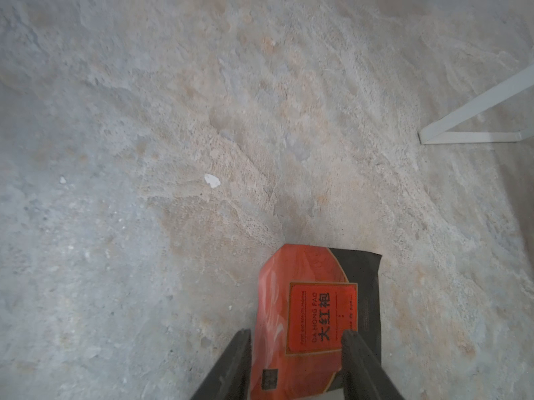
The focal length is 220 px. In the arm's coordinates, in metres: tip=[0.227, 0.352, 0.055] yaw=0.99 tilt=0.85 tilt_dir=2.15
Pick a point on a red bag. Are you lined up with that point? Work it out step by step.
Red bag: at (307, 308)
Spot straight below the gripper: (285, 334)
Error right in the image ≈ 0.012 m
Error up in the image ≈ 0.010 m
Image right, in the arm's axes = (cos(yaw), sin(yaw)) = (cos(0.99), sin(0.99)) = (0.549, 0.836)
Image up, in the arm's axes = (-sin(yaw), cos(yaw)) = (-0.836, 0.549)
Move = error right × image right + error up × image up = 0.012 × (0.549, 0.836) + 0.010 × (-0.836, 0.549) = (-0.002, 0.016) m
Target = tip + move = (0.227, 0.352) + (-0.002, 0.016) = (0.225, 0.368) m
Length of the move = √((-0.002)² + 0.016²) = 0.016 m
Lined up (within 0.02 m)? 0.016 < 0.02, so yes
